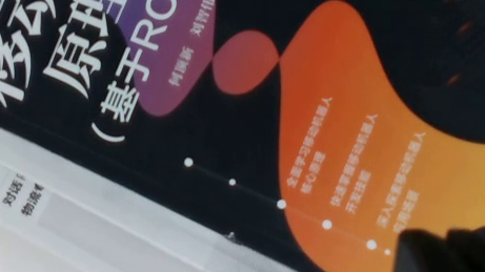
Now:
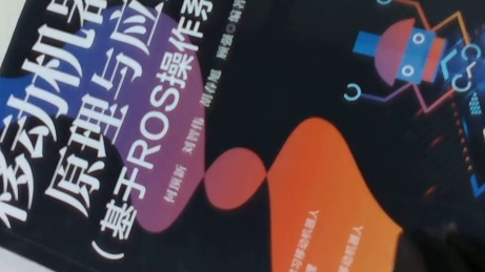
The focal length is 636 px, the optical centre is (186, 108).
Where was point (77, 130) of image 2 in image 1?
[78, 7]
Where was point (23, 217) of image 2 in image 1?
[20, 97]
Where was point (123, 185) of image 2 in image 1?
[126, 66]
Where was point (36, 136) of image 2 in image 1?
[34, 12]
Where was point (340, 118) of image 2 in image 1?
[362, 0]
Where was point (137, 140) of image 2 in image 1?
[142, 19]
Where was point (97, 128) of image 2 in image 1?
[99, 6]
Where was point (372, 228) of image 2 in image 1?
[387, 117]
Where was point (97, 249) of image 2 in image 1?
[97, 131]
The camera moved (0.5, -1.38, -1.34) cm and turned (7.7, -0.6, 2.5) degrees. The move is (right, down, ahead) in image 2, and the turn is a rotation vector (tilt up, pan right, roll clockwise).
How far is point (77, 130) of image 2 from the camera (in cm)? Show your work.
Match in image 1: (78, 7)
Lens distortion: small
Without the rotation = (78, 7) rotated by (-7.7, 0.6, -2.5) degrees = (84, 98)
Disparity in y = 98 − 130 = -32 px
Pixels from centre = 98 − 108 = -10 px
Depth = (focal length × move down − pixels from centre × move ahead) / disparity = (636 × (-1.38) − (-10) × (-1.34)) / (-32) = (-877.68 − 13.4) / (-32) = -891.08 / (-32) = 27.8 cm
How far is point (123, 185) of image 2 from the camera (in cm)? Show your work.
Match in image 1: (126, 66)
Lens distortion: small
Without the rotation = (126, 66) rotated by (-7.7, 0.6, -2.5) degrees = (133, 154)
Disparity in y = 154 − 185 = -31 px
Pixels from centre = 154 − 108 = 46 px
Depth = (focal length × move down − pixels from centre × move ahead) / disparity = (636 × (-1.38) − 46 × (-1.34)) / (-31) = (-877.68 − (-61.64)) / (-31) = -816.04 / (-31) = 26.3 cm
